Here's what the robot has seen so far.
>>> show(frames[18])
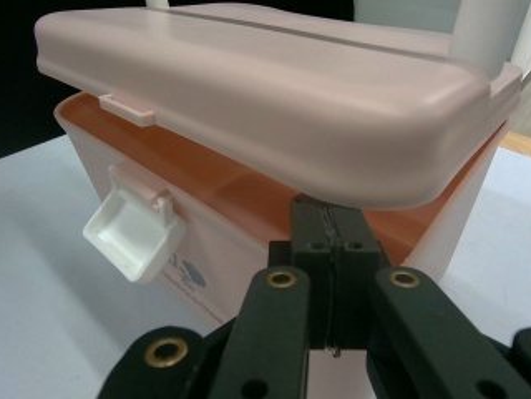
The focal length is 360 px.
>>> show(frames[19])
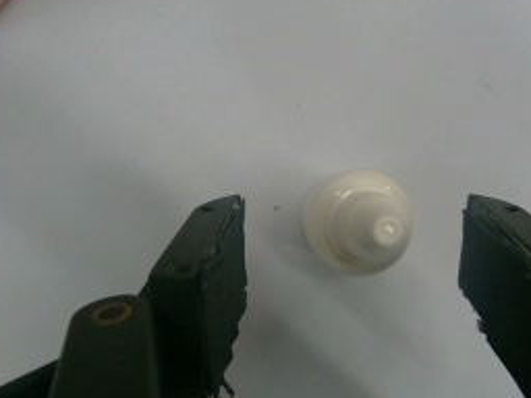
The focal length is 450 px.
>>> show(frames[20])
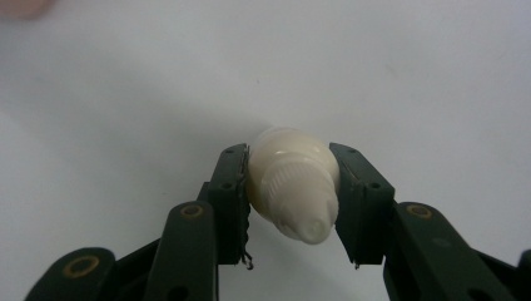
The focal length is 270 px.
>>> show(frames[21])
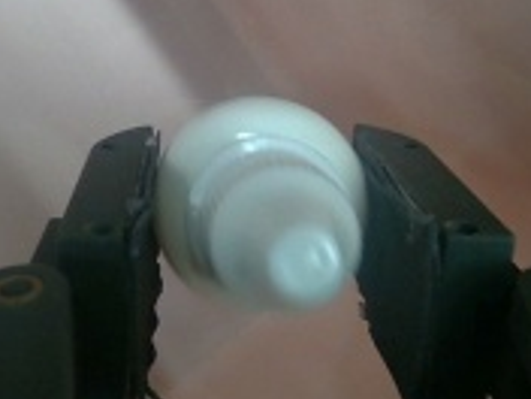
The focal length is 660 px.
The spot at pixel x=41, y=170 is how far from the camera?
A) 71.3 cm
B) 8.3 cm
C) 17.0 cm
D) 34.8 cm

C)

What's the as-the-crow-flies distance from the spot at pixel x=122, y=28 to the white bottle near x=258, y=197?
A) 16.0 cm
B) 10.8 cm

B)

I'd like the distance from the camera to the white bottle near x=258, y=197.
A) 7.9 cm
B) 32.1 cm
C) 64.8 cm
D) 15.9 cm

A)

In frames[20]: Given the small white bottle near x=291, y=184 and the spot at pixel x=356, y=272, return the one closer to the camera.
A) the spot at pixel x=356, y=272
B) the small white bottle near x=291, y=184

B)

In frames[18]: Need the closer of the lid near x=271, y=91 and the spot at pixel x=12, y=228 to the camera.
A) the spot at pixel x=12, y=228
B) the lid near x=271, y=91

B)

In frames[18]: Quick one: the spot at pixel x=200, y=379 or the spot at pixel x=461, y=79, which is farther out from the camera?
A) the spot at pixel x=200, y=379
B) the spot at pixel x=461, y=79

B)

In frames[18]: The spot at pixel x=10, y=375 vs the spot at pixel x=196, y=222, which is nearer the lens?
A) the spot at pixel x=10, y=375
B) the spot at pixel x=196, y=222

B)

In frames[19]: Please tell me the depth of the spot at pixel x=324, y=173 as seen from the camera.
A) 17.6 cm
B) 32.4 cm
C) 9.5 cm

A)

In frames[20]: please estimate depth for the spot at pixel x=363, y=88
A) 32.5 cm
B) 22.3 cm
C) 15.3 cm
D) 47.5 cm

C)

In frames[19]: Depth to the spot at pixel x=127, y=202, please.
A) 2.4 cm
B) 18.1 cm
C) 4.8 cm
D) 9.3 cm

B)

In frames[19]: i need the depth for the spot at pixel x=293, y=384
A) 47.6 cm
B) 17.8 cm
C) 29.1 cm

B)

